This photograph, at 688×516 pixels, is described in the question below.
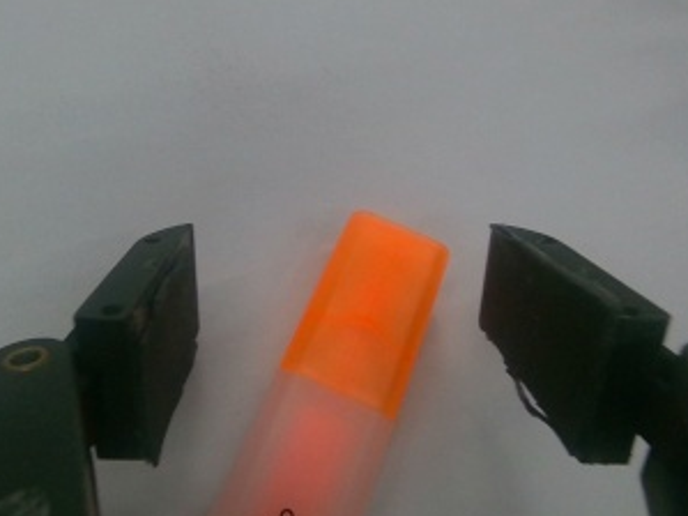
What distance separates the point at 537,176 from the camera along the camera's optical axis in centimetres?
14.7

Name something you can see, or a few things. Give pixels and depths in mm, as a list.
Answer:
- orange highlighter [355,335]: 98 mm

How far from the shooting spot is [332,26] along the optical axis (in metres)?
0.159

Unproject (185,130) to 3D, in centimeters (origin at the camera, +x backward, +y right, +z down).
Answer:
(-13.1, -4.3, -3.5)

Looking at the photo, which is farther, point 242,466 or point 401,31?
point 401,31

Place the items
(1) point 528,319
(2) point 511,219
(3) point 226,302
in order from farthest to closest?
(2) point 511,219, (3) point 226,302, (1) point 528,319

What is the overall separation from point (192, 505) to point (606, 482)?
0.086m

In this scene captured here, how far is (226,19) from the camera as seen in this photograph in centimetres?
15.3

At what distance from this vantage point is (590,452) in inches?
2.89

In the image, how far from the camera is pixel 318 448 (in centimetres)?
8.8

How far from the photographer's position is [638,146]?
6.26 inches

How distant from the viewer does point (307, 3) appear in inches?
6.38

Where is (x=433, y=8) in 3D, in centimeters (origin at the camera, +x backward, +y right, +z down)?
(-17.2, 3.0, -8.4)

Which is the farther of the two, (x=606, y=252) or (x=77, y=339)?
(x=606, y=252)

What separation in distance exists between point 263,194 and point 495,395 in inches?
2.86

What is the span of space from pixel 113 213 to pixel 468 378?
92 mm

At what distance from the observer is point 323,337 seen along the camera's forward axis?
3.81 inches

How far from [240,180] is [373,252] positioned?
0.043m
